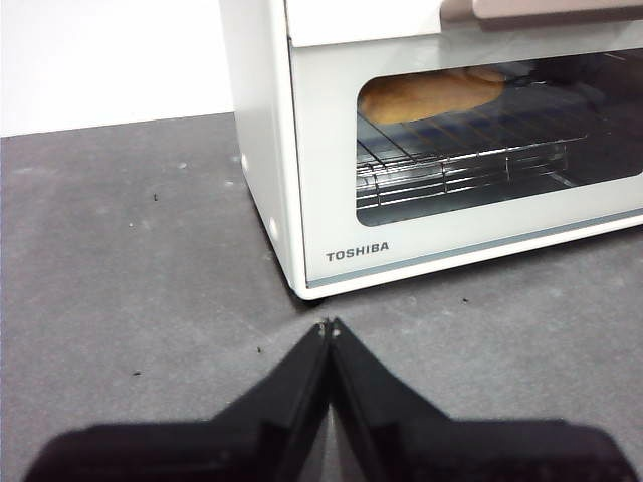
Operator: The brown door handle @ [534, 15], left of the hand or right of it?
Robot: For the brown door handle @ [534, 15], it's right.
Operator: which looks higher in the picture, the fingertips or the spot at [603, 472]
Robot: The fingertips are higher in the picture.
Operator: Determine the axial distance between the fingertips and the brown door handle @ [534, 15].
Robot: Close to 12.1 centimeters.
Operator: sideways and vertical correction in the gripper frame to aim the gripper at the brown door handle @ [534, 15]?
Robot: It's 9.0 centimeters right and 9.4 centimeters up in the gripper's frame.
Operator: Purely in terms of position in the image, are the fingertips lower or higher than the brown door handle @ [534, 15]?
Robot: The fingertips are lower in the image.
